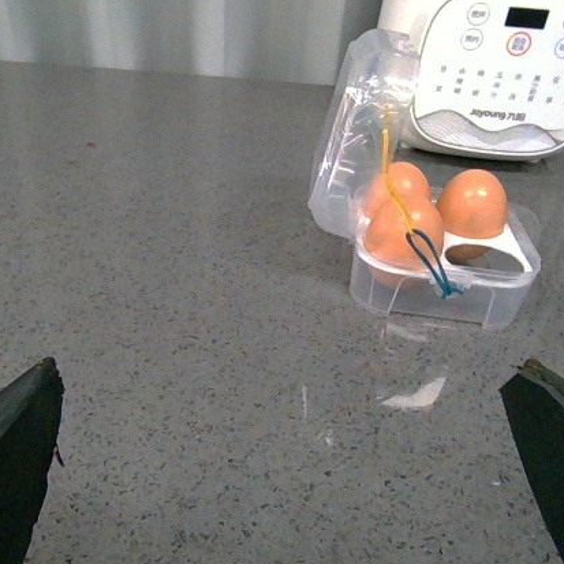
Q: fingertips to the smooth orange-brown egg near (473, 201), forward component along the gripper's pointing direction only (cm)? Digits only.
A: 22.2
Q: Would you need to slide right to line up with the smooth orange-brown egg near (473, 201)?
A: yes
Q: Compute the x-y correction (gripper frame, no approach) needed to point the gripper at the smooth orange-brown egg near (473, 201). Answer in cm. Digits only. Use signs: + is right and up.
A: 13.4, -6.0
